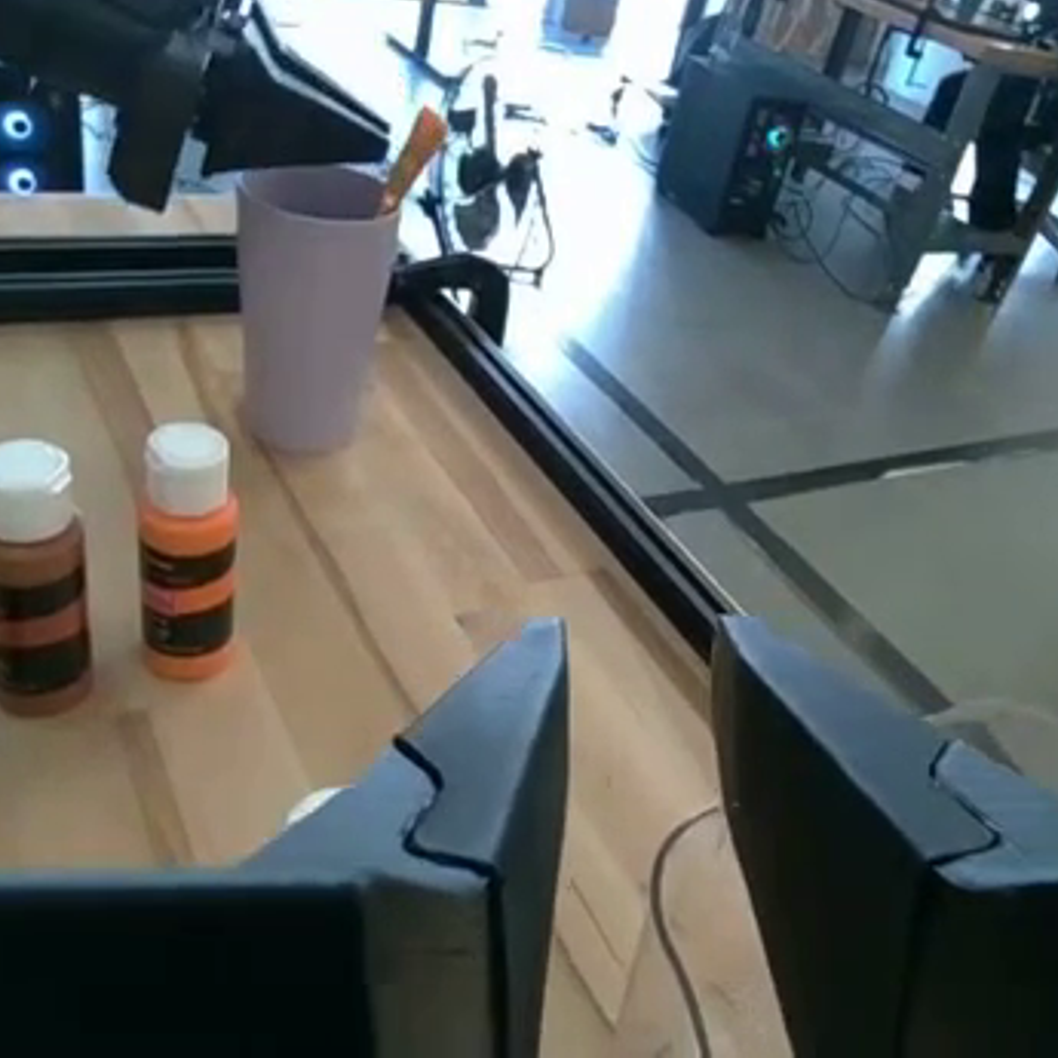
Which way would you flick the orange bottle at pixel x=191, y=504, left or right from the camera's view, to shrink its gap to the brown bottle at pixel x=29, y=538? -> left
Measuring how far the brown bottle at pixel x=29, y=538 is from the orange bottle at pixel x=191, y=504, with the tape's end hooked on the brown bottle at pixel x=29, y=538, which way does the tape run across the photo: right or left? -> right
